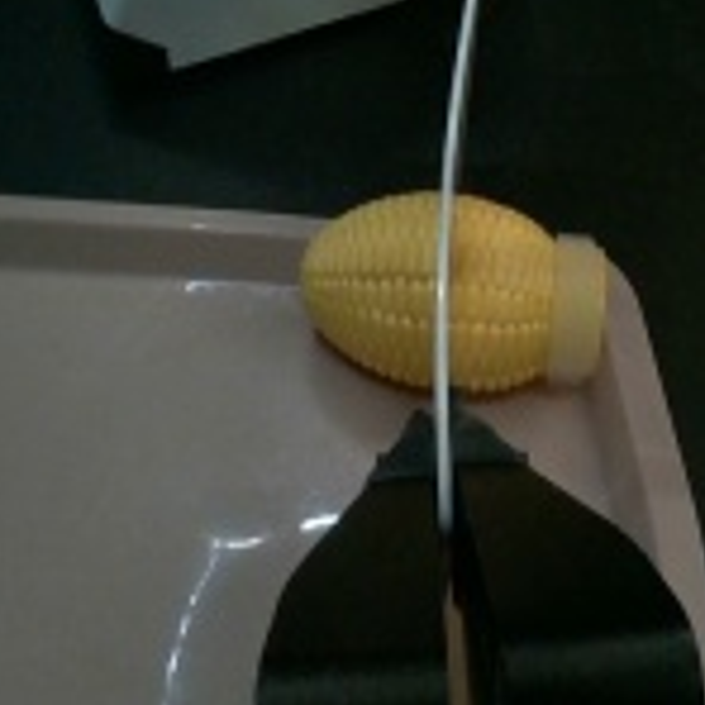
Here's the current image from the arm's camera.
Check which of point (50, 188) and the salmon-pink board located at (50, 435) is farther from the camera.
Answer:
point (50, 188)
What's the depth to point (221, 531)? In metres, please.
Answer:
0.163
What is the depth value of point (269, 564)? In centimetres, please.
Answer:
16.0
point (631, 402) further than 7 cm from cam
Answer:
yes
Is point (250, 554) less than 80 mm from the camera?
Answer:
no
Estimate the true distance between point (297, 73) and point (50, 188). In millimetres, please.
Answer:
75
